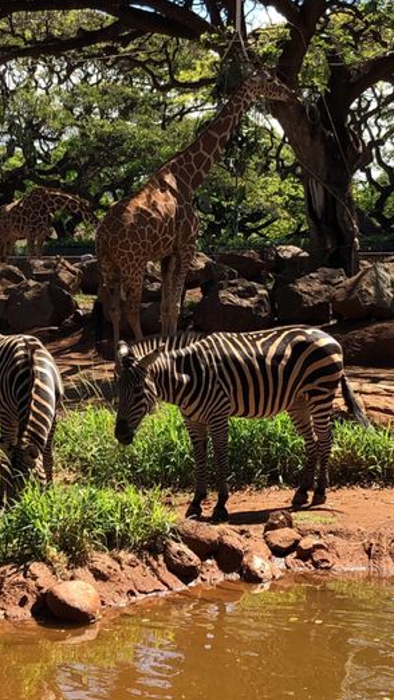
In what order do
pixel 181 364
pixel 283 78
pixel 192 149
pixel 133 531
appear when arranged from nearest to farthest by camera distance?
pixel 133 531
pixel 181 364
pixel 192 149
pixel 283 78

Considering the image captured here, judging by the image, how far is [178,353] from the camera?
9.27m

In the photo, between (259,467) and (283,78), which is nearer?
(259,467)

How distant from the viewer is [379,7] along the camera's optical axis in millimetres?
20380

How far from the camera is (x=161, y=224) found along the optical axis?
49.0 ft

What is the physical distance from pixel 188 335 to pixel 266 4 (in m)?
10.5

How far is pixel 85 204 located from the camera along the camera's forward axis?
2233cm

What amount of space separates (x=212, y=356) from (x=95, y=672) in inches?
152

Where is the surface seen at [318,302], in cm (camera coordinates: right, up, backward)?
(181, 71, -1685)

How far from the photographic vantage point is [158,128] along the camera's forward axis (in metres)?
37.9

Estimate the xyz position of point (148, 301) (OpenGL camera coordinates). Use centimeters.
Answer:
(-77, 77, -1782)

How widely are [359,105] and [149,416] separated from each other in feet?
76.8

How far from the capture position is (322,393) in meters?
9.63

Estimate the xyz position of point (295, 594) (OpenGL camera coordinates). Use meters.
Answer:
(0.66, -1.64, -7.53)

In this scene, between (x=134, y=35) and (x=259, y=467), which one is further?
(x=134, y=35)

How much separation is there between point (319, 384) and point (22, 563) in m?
3.39

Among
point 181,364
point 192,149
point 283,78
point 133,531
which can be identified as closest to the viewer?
point 133,531

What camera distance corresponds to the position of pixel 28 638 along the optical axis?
21.5 ft

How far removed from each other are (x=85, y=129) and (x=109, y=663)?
107 feet

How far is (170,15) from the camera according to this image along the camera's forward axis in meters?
19.2

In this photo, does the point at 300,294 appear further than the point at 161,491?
Yes

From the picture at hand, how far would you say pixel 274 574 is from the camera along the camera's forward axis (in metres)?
7.95

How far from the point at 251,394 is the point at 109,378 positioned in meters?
5.46
